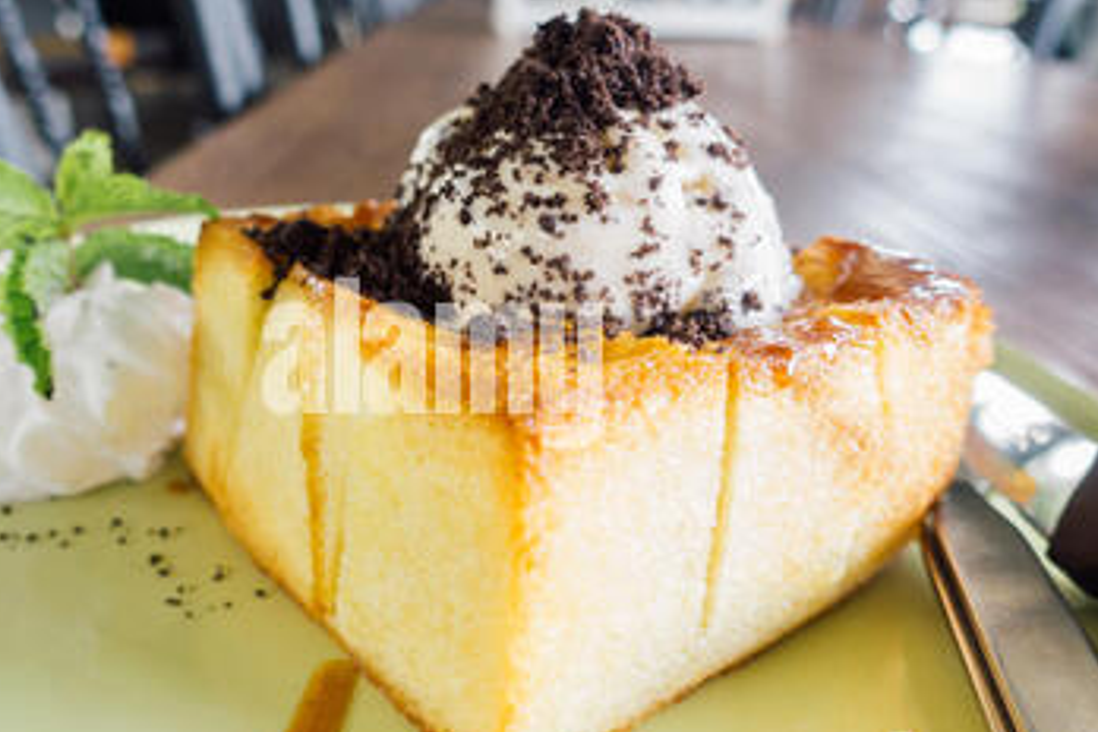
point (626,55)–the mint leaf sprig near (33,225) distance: 114 mm.
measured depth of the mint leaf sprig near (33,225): 224 mm.
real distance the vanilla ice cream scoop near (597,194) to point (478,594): 64 mm.
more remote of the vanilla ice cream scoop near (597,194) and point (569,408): The vanilla ice cream scoop near (597,194).
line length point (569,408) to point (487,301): 36 mm.
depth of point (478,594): 165 mm.
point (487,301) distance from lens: 188 mm.
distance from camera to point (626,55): 189 mm.
